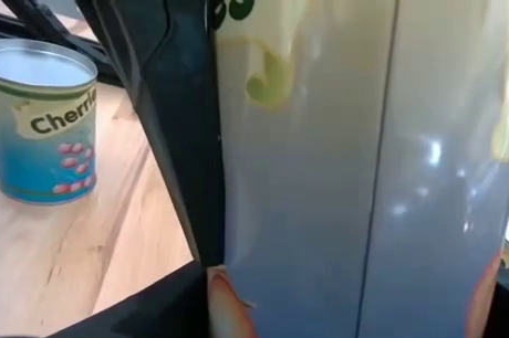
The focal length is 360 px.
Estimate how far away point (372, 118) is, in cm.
5.5
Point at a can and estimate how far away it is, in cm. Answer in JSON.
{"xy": [35, 76], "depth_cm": 23.0}
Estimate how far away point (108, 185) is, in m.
0.311
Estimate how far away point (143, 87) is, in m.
0.059
